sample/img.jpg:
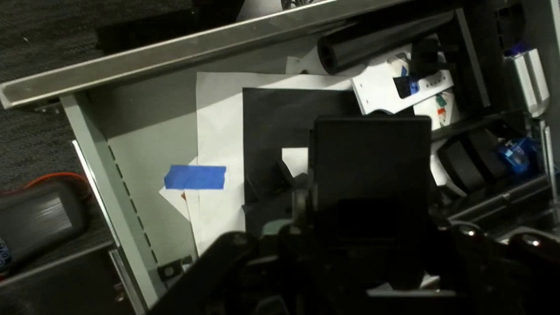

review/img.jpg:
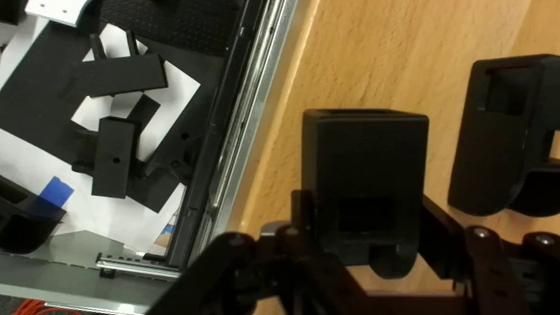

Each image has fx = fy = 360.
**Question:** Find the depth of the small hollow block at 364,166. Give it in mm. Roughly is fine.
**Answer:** 137

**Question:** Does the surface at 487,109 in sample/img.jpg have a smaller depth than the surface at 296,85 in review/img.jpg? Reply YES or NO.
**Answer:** NO.

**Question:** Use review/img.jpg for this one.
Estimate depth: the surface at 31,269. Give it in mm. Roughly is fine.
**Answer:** 371

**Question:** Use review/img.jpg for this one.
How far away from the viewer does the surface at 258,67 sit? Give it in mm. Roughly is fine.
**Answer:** 258

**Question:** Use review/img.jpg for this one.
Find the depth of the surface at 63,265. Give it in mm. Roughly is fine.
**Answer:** 394

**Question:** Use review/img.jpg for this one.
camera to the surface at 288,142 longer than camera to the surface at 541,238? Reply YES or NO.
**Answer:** YES.

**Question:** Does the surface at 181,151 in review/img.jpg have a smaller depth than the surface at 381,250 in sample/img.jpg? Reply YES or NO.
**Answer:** NO.

